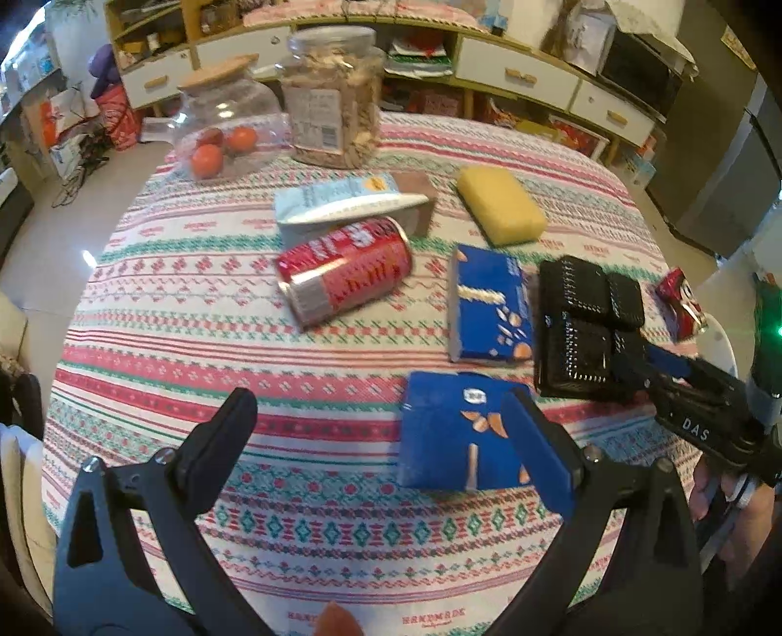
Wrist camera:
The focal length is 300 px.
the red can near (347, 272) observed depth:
17.7cm
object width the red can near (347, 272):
5.1cm
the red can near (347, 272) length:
8.3cm
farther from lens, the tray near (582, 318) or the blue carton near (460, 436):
the tray
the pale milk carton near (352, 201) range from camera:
20.0cm
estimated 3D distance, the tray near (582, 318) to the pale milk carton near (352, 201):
18.6cm
